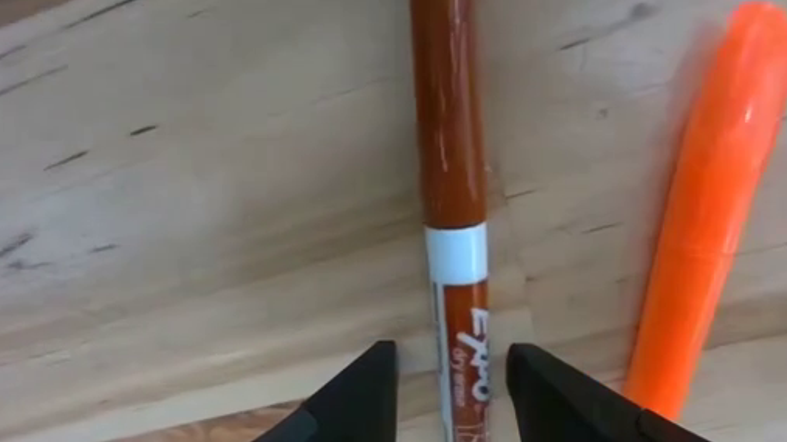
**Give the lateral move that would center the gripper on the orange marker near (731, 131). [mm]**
right: 47

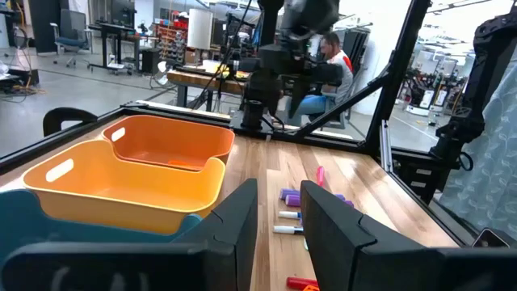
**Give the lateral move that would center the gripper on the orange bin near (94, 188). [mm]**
left: 266

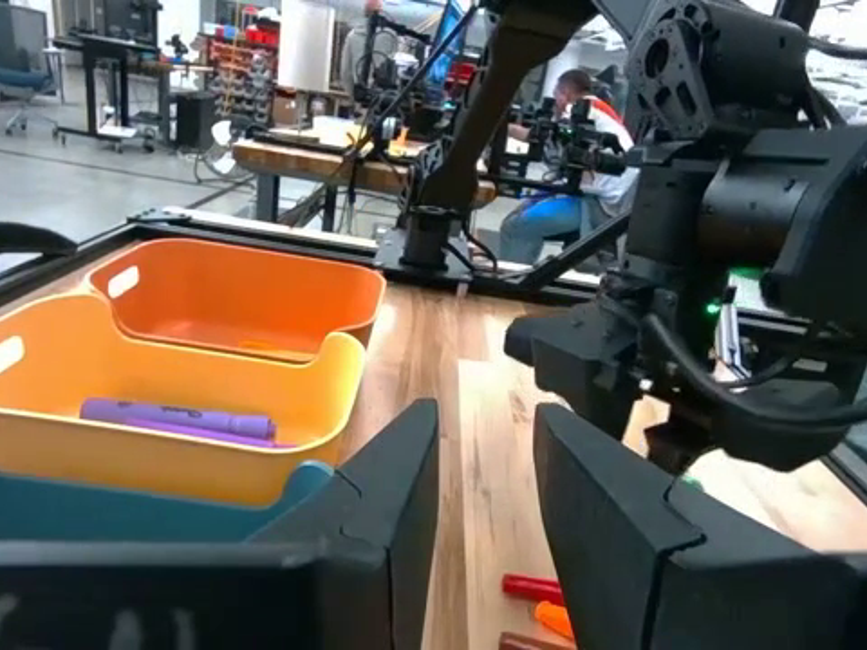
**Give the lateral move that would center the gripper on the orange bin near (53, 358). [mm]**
left: 265

